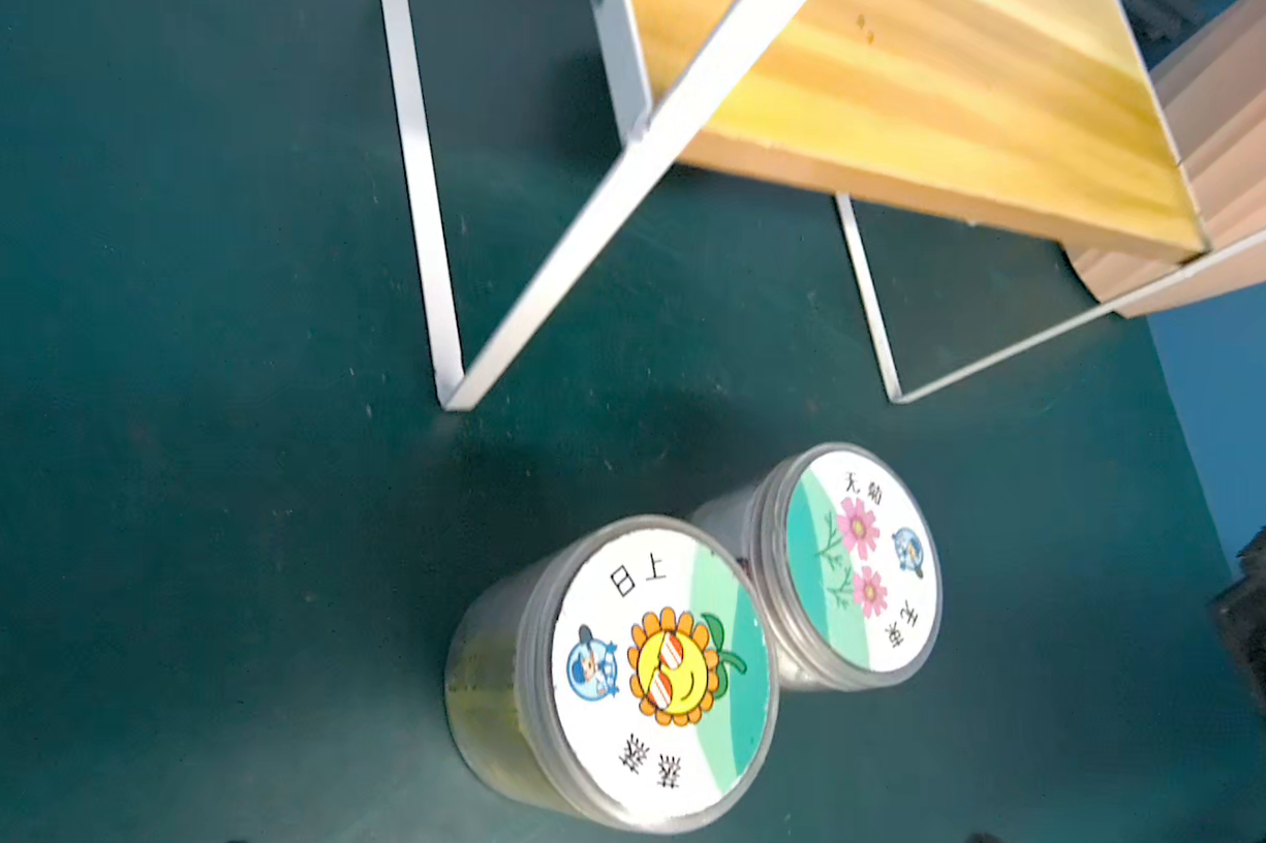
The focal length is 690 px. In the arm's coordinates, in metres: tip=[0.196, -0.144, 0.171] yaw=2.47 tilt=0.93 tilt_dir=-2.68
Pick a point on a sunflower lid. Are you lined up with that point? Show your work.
Sunflower lid: pixel (659, 645)
Spot straight below the gripper: (371, 760)
Error right in the image: about 0.058 m
Error up in the image: about 0.030 m
Image right, in the arm's axes = (cos(yaw), sin(yaw)) = (cos(2.47), sin(2.47)) = (-0.783, 0.622)
Image up, in the arm's axes = (-sin(yaw), cos(yaw)) = (-0.622, -0.783)
Move = error right * image right + error up * image up = 0.058 * (-0.783, 0.622) + 0.030 * (-0.622, -0.783) = (-0.064, 0.013) m
Goal = tip + move = (0.196, -0.144) + (-0.064, 0.013) = (0.132, -0.131) m
Distance to move = sqrt((-0.064)^2 + 0.013^2) = 0.065 m
Lined up (within 0.02 m)? 0.065 >= 0.02, so no
